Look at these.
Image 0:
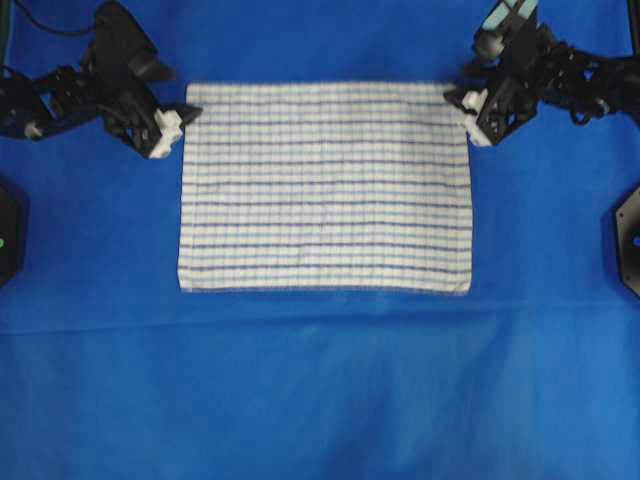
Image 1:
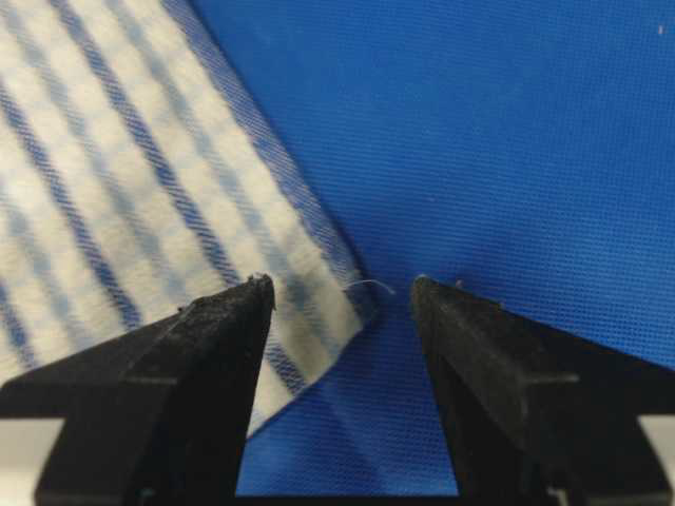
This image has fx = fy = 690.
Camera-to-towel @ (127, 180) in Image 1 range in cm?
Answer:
18.5
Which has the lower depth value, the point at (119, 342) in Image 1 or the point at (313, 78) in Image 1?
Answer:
point at (119, 342) in Image 1
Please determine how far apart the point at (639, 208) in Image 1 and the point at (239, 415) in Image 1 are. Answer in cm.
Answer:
12.5
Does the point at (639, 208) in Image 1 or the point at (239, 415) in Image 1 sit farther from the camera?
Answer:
point at (639, 208) in Image 1
